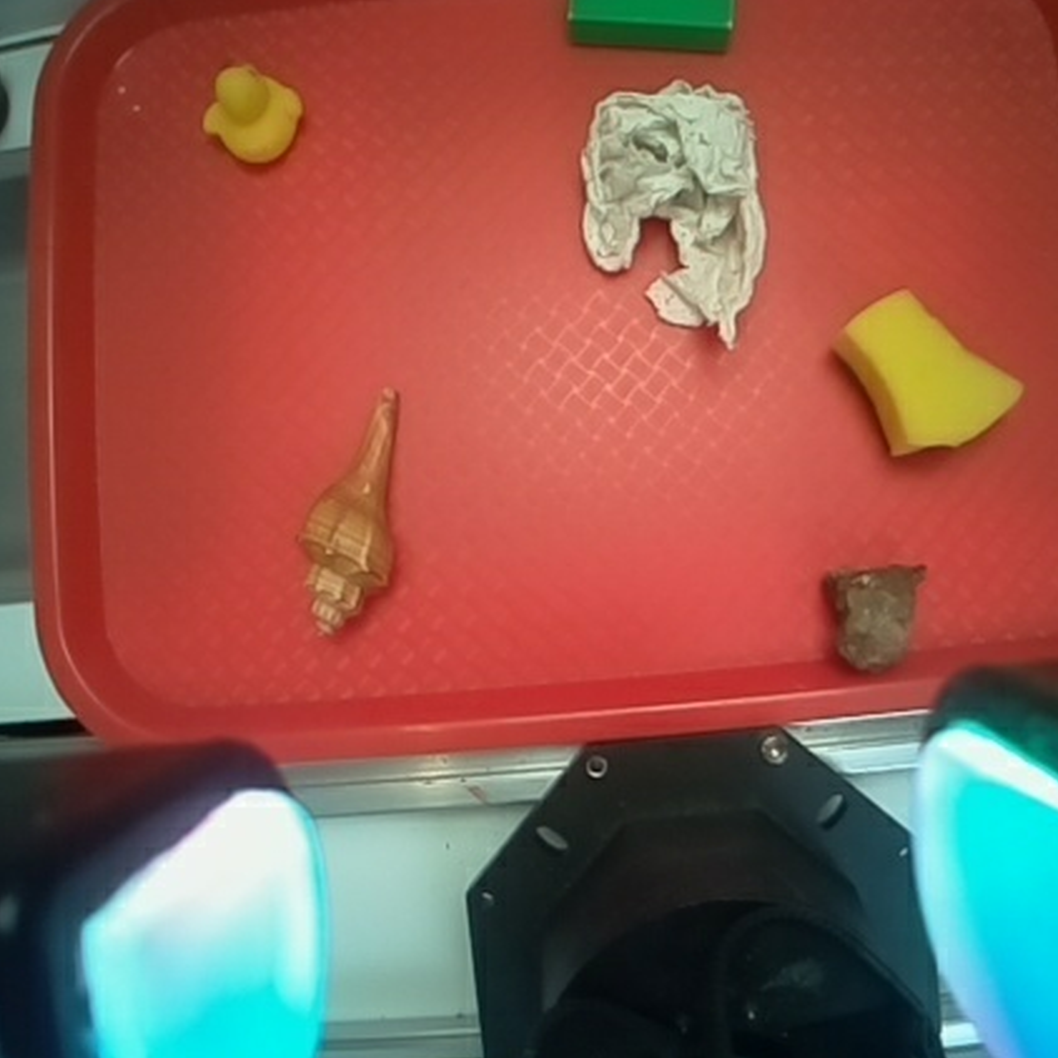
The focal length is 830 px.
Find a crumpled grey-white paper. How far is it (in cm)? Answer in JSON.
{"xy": [673, 199], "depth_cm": 30.9}
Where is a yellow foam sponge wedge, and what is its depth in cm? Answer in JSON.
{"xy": [921, 377], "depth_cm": 29.6}
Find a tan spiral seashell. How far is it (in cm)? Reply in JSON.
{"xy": [352, 525], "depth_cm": 28.8}
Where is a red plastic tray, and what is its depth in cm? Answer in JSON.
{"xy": [615, 703], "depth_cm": 28.7}
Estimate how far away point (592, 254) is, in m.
0.311
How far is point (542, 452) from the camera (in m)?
0.308
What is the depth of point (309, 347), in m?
0.310
